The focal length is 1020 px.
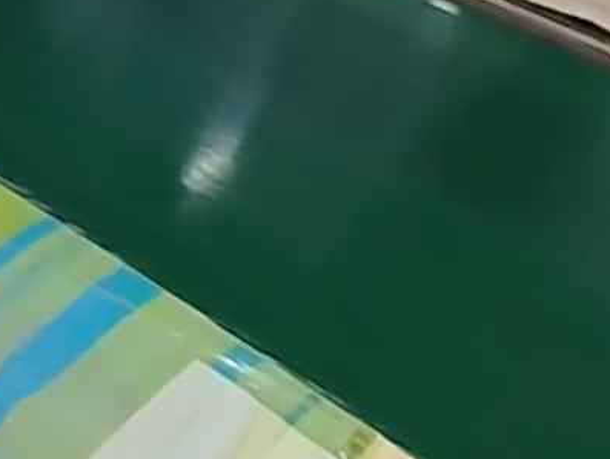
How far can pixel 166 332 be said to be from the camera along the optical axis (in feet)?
1.896

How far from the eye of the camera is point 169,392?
549mm

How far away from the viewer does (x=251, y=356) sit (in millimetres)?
577

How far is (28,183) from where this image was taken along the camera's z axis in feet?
5.857

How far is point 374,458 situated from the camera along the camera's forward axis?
0.536 metres

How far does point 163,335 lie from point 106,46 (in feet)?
3.870

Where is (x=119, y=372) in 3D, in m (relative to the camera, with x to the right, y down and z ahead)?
(-0.103, 0.079, 0.555)

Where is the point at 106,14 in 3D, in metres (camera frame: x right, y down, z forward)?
(-0.309, -0.333, 1.594)

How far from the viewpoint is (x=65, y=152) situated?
5.843 feet

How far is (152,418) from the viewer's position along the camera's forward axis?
53.8 centimetres

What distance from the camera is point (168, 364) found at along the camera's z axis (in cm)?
56.1

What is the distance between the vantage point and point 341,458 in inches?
21.04

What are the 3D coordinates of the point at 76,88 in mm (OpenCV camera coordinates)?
(-381, -234, 1690)
